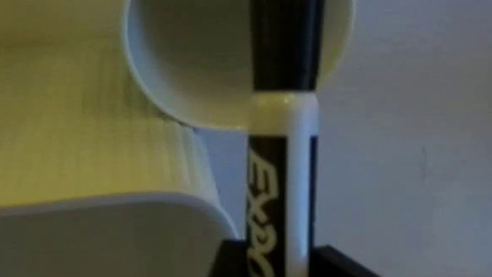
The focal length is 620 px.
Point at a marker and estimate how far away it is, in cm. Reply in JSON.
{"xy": [287, 6], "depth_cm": 13.8}
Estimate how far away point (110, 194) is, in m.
0.193
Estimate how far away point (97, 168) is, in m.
0.206
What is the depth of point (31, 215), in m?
0.396
